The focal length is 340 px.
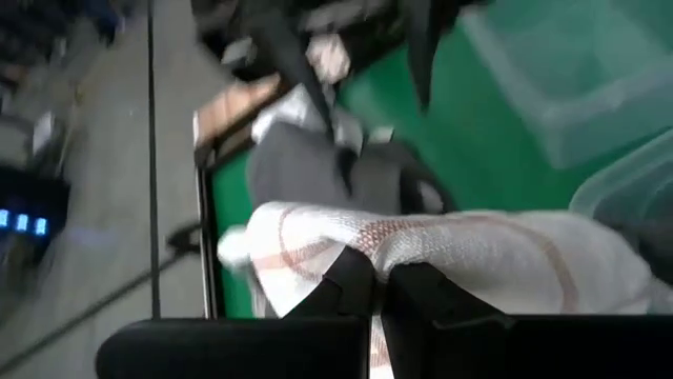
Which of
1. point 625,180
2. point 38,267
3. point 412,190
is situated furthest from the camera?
point 38,267

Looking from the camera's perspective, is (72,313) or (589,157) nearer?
(589,157)

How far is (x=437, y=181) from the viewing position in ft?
1.347

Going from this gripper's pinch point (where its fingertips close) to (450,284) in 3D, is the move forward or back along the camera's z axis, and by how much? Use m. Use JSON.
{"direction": "back", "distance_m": 0.039}

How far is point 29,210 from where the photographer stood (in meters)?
2.712

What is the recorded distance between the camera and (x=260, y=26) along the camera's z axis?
0.190m

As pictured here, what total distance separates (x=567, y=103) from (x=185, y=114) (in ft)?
8.440

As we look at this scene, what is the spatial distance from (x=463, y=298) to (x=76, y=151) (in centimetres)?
419.1

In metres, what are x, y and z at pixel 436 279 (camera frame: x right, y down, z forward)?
(0.021, 0.019, 0.073)

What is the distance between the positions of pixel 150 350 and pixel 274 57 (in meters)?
0.184

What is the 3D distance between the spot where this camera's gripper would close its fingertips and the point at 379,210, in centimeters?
19.6

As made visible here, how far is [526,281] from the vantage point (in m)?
0.096

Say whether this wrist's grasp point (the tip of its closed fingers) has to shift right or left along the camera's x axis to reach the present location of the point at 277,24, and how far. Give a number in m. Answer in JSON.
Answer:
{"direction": "left", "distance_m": 0.045}

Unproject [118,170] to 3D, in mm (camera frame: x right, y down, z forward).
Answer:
(-1788, -183, 2726)

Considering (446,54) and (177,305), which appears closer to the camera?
(446,54)

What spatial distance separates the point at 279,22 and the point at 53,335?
3156mm

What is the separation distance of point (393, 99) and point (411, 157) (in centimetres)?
12.2

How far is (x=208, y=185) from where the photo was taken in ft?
2.076

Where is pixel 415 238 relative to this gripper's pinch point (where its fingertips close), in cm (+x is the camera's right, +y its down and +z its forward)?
(1.0, -0.7, -2.1)

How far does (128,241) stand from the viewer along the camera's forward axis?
2294 mm

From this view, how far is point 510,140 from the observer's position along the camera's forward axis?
386mm

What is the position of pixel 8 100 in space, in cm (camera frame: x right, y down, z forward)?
(-413.8, -115.2, 422.2)

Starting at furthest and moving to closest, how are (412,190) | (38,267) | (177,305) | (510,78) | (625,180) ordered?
(38,267) > (177,305) > (510,78) > (412,190) > (625,180)

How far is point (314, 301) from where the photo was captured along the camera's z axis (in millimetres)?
63

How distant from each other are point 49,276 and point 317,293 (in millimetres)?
3565

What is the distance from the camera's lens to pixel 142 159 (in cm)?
258.6

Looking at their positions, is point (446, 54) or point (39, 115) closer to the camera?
point (446, 54)
